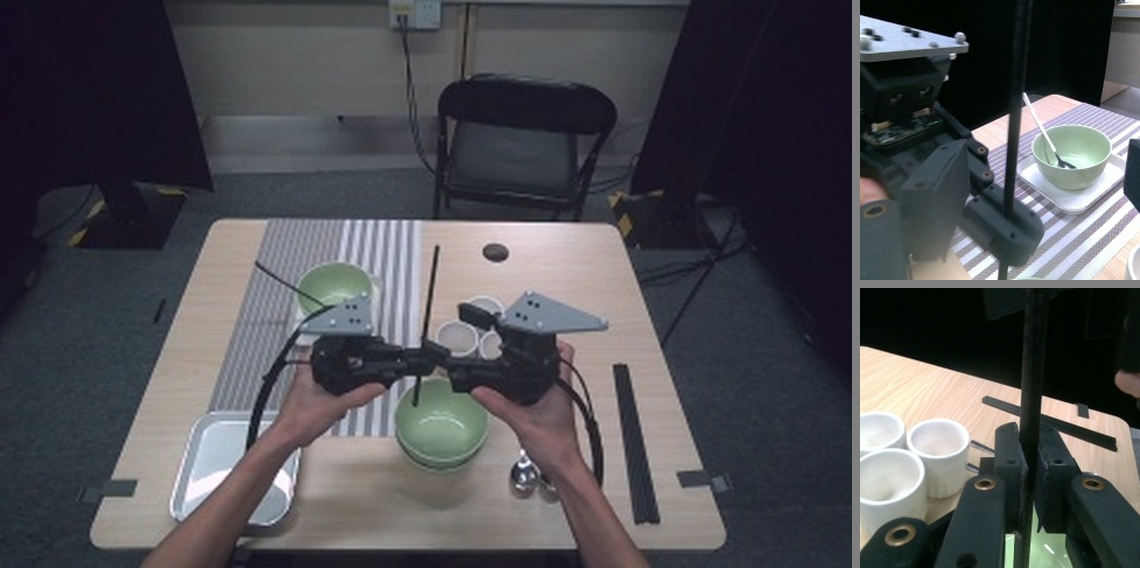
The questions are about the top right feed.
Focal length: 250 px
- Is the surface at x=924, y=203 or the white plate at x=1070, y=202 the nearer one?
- the surface at x=924, y=203
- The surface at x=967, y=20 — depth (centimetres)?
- 90.1 centimetres
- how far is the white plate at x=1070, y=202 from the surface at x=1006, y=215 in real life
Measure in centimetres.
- 27.0 centimetres
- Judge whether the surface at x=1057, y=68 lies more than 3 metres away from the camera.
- nope
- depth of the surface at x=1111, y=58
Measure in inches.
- 67.3 inches
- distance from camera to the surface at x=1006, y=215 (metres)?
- 0.128 metres
